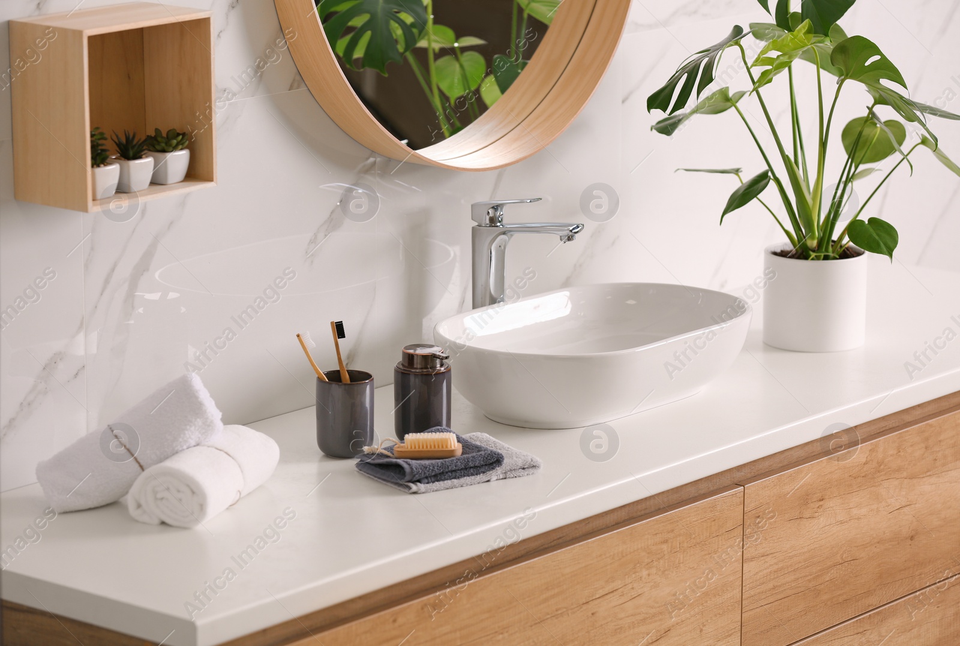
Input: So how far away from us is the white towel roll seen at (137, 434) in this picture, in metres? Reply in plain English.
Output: The white towel roll seen at (137, 434) appears at a camera distance of 1.838 m.
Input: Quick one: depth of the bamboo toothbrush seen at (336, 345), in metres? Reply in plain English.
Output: From the lens, the bamboo toothbrush seen at (336, 345) is about 2.014 m away.
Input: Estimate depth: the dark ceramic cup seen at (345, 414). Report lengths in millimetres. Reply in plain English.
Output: From the viewpoint of this photo, the dark ceramic cup seen at (345, 414) is 1989 mm away.
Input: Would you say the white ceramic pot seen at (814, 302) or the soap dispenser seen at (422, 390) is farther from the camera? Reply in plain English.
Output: Ranking the white ceramic pot seen at (814, 302) and the soap dispenser seen at (422, 390) by depth, the farther comes out as the white ceramic pot.
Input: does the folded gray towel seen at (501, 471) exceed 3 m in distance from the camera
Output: No
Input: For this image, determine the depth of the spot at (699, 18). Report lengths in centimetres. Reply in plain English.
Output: The z-distance from the camera to the spot at (699, 18) is 254.3 cm.
